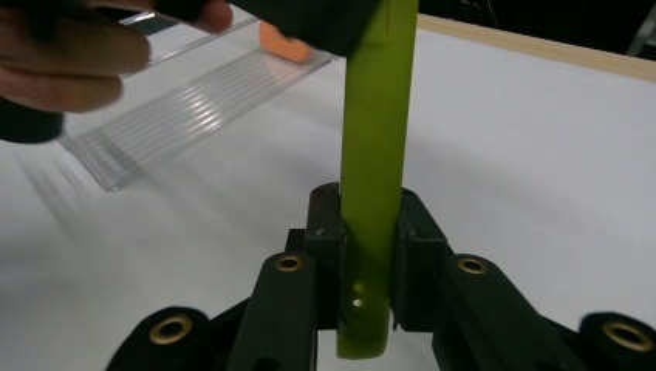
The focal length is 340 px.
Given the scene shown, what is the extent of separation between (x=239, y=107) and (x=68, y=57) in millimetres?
181

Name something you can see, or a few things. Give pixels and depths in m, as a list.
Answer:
- tray [186, 108]: 0.321 m

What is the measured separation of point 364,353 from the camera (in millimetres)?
92

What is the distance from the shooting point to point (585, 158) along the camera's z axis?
23.4cm

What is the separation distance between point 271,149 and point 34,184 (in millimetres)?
188

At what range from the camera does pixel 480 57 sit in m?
0.35

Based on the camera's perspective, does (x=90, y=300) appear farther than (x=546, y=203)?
No

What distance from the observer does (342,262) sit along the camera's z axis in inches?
3.15

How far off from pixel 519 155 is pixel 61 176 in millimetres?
352

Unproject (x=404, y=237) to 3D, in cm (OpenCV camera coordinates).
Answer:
(1.8, 1.2, 7.7)

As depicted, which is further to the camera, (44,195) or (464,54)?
(464,54)

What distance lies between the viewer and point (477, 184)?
0.739ft

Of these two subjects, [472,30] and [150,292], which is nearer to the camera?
[150,292]

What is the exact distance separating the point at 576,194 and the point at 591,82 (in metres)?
0.15

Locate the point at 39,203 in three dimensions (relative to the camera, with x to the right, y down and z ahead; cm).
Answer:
(-21.4, 1.3, 24.7)

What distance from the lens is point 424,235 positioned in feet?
0.25

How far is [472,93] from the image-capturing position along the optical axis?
0.989ft

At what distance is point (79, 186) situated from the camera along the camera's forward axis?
10.10 inches
